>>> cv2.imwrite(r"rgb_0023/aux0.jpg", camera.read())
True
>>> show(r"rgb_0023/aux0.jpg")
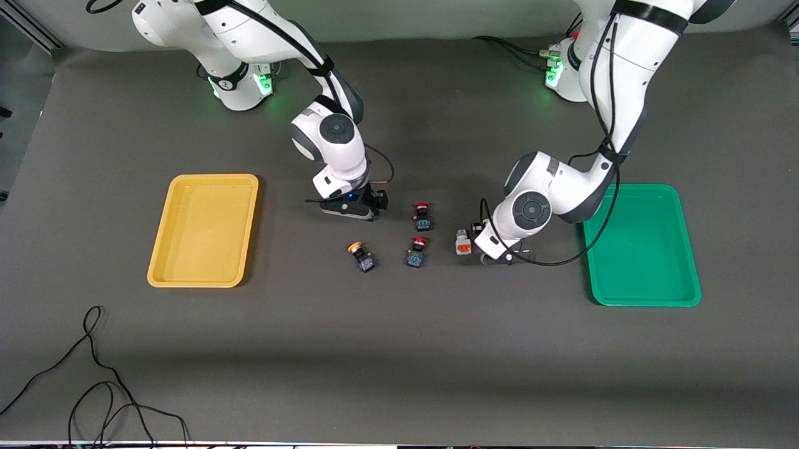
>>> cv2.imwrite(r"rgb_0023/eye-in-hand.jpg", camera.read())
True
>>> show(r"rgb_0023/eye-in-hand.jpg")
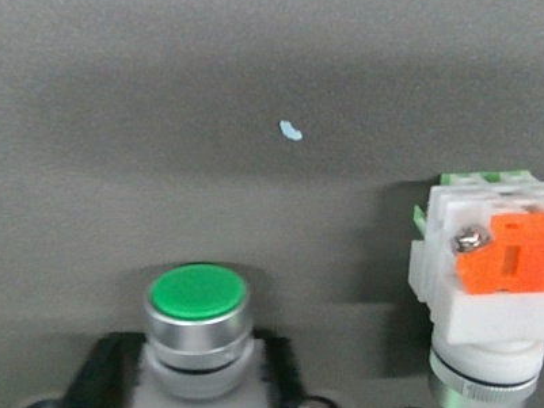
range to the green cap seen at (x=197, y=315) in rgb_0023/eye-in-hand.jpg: 5.1 inches
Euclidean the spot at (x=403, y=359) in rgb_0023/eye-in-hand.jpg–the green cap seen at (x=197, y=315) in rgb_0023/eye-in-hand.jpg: 2.9 inches
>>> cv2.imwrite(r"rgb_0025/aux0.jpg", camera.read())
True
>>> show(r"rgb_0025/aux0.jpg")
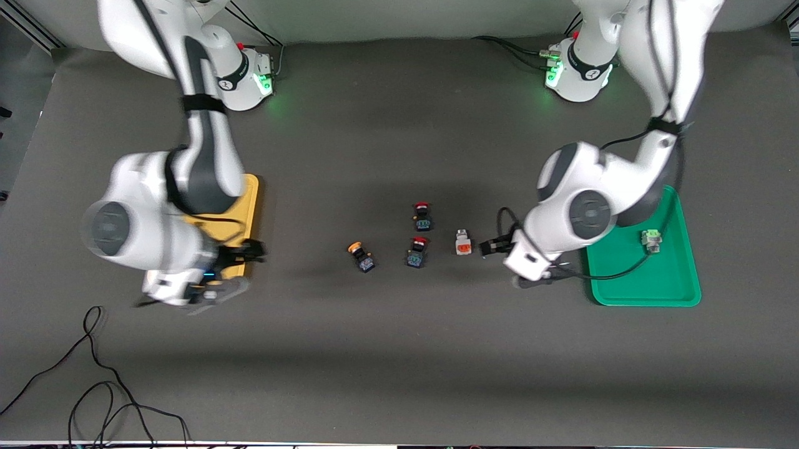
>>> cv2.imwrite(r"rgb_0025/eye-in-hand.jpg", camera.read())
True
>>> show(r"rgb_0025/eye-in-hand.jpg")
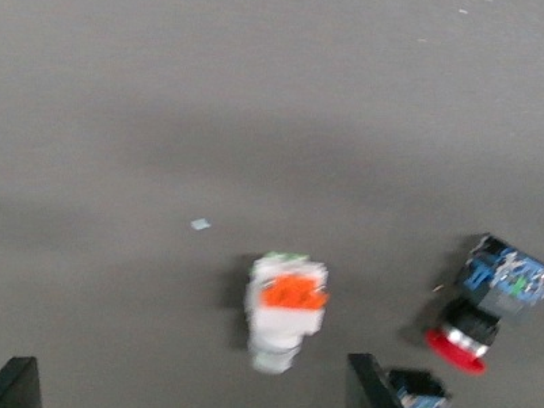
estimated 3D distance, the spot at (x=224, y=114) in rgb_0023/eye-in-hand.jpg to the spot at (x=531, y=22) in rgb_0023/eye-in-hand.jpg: 3.1 inches
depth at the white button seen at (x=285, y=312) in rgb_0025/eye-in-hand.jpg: 11.4 inches
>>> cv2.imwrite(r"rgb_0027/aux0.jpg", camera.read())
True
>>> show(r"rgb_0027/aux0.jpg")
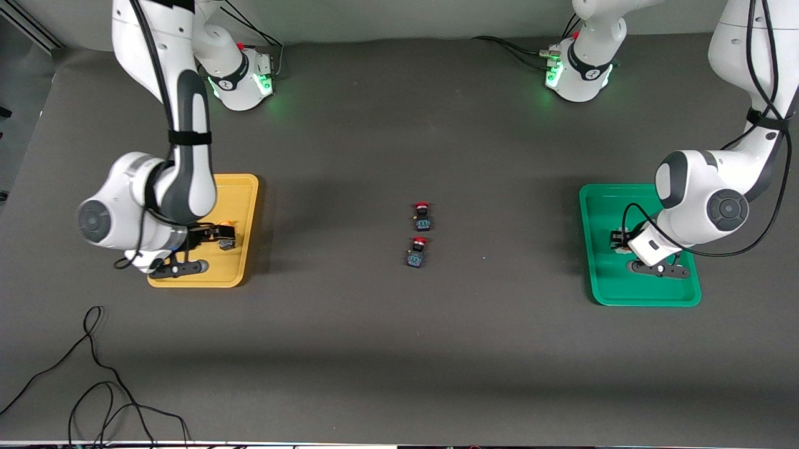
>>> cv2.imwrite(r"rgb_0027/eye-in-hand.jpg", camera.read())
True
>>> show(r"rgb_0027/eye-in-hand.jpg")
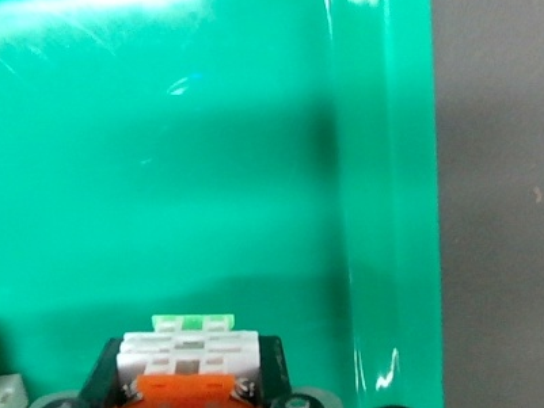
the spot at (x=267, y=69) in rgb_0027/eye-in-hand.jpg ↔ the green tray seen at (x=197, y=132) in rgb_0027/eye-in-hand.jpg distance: 1.3 inches
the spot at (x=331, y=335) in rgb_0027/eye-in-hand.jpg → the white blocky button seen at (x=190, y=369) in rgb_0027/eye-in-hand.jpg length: 3.6 inches
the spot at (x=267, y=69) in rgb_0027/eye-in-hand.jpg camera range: 7.1 inches
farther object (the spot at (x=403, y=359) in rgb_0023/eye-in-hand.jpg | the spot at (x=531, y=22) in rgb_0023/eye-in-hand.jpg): the spot at (x=403, y=359) in rgb_0023/eye-in-hand.jpg
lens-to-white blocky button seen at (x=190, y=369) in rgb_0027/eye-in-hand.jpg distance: 5.2 inches
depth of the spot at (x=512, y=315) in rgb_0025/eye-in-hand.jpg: 12.5 inches
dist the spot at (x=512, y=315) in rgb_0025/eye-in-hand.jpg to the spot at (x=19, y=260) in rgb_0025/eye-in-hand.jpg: 11.2 inches
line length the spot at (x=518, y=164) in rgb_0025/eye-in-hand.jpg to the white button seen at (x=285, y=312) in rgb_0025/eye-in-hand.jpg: 6.3 inches
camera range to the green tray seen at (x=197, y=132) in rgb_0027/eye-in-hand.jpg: 7.3 inches
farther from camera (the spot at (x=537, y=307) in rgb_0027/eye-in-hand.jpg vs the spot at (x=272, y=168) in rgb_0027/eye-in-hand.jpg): the spot at (x=537, y=307) in rgb_0027/eye-in-hand.jpg
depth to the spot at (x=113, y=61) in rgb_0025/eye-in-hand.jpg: 10.0 inches
